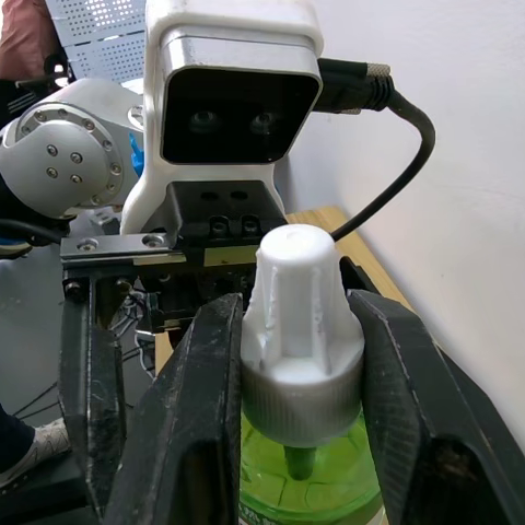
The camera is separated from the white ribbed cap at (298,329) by 3 inches.
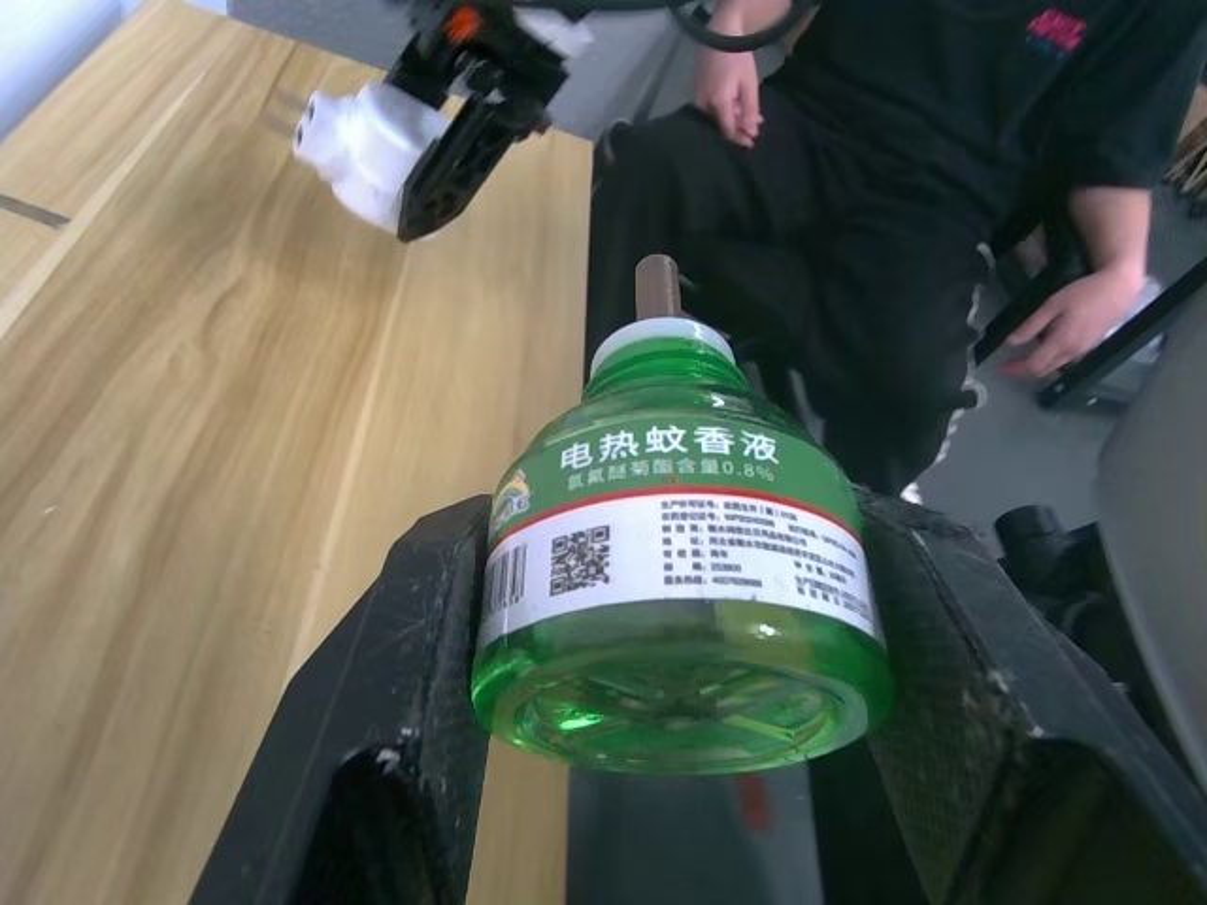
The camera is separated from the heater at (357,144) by 12 inches.
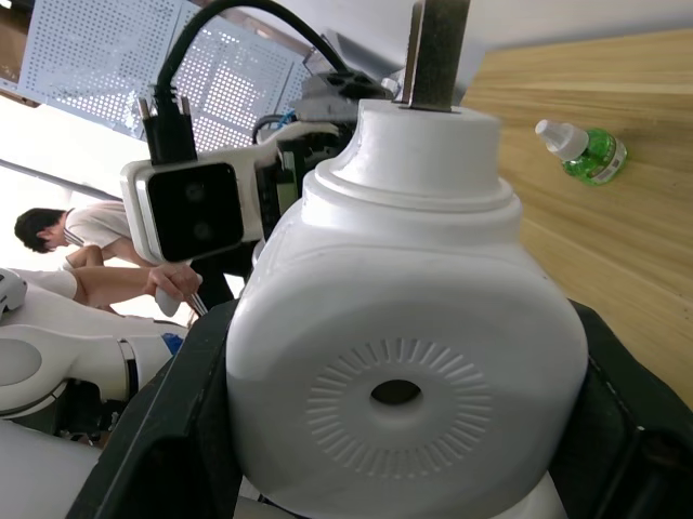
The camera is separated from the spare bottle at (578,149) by 14 inches.
